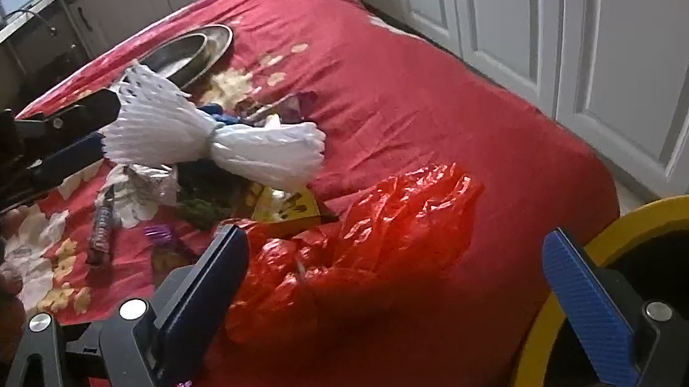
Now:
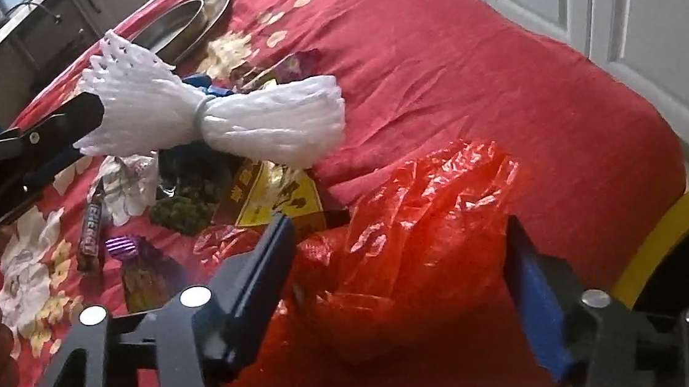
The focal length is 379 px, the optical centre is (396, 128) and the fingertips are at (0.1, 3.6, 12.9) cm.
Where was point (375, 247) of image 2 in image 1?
[362, 235]
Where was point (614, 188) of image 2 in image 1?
[547, 207]
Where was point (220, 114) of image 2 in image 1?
[226, 143]
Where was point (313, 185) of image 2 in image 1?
[312, 196]
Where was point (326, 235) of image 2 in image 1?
[324, 227]
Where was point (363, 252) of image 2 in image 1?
[353, 239]
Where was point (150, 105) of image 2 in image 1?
[169, 127]
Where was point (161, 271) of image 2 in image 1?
[188, 255]
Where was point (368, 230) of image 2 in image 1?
[358, 224]
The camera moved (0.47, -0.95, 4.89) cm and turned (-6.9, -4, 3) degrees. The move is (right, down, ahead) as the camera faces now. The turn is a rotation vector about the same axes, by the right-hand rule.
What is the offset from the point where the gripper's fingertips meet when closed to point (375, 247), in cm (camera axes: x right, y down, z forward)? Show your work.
In image 1: (362, 235)
Lens distortion: small
With the camera's turn undone = (362, 235) rotated by (6.9, 4, -3) degrees = (393, 188)
Shift in y = 188 − 247 = -59 px
Pixels from centre = 188 − 128 = 60 px
Depth = (focal length × move down − pixels from centre × move ahead) ÷ shift = (379 × (-0.95) − 60 × 4.89) ÷ (-59) = (-360.05 − 293.4) ÷ (-59) = -653.45 ÷ (-59) = 11.1 cm
Right of the camera = (x − centre x) × depth ÷ focal length = (375 − 396) × 11.1 ÷ 379 = -0.6 cm
Down from the camera = (y − centre y) × depth ÷ focal length = (247 − 128) × 11.1 ÷ 379 = 3.5 cm
Offset = (right, down, depth) − fingertips = (-0.6, 3.5, 11.1) − (0.1, 3.6, 12.9) = (-0.7, -0.1, -1.8) cm
Would closing now pinch that exact spot? yes
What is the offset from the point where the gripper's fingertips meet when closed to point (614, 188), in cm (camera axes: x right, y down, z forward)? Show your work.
In image 1: (547, 207)
Lens distortion: too large to triangulate
Depth by eye ≈ 14.7 cm
Right of the camera ≈ 9.7 cm
Down from the camera ≈ 2.7 cm
Offset = (right, down, depth) − fingertips = (9.7, 2.7, 14.7) − (0.1, 3.6, 12.9) = (9.6, -0.9, 1.8) cm
Would closing now pinch that exact spot? no
